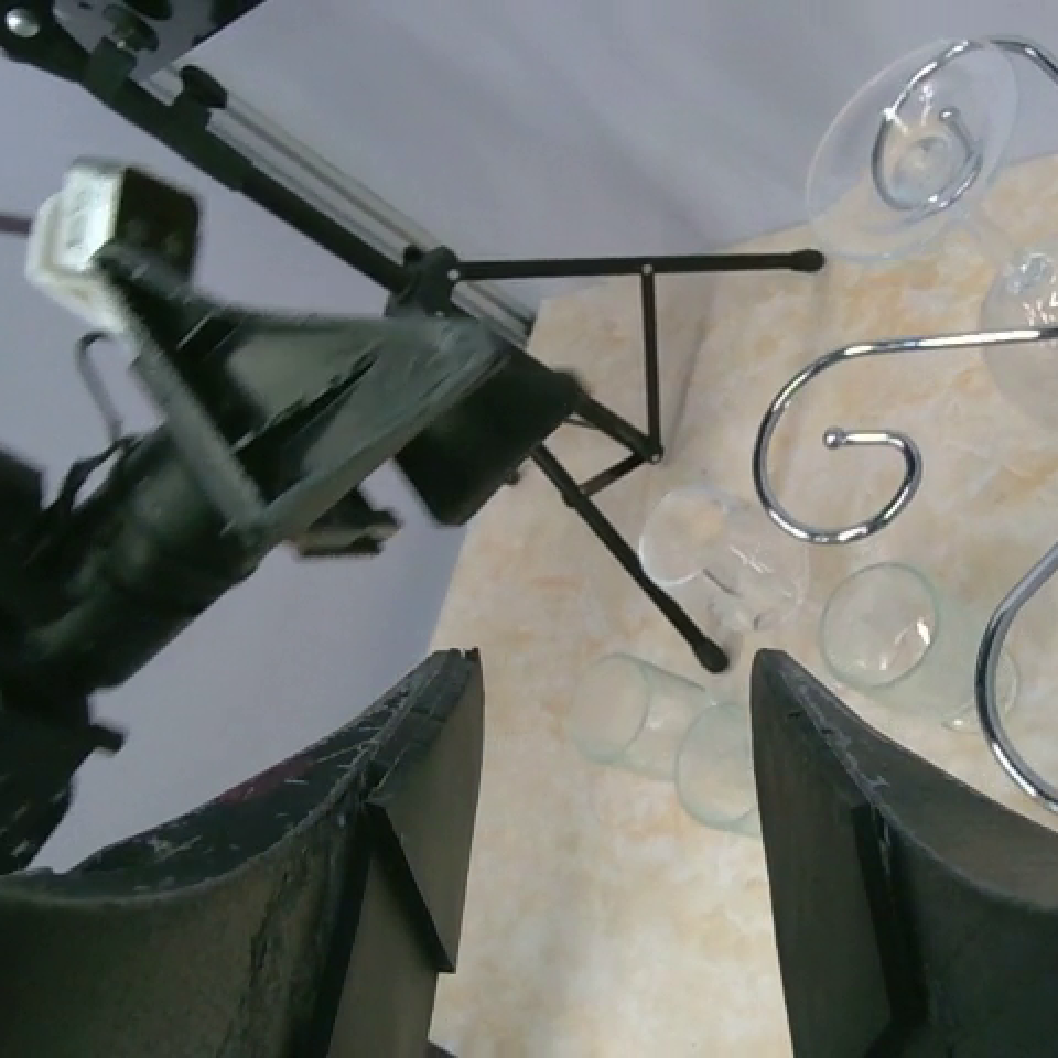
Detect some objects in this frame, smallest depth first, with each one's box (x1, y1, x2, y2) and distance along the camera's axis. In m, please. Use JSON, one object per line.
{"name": "clear drinking glass", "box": [674, 703, 760, 835], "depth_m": 0.646}
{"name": "clear drinking glass", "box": [566, 655, 712, 780], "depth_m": 0.705}

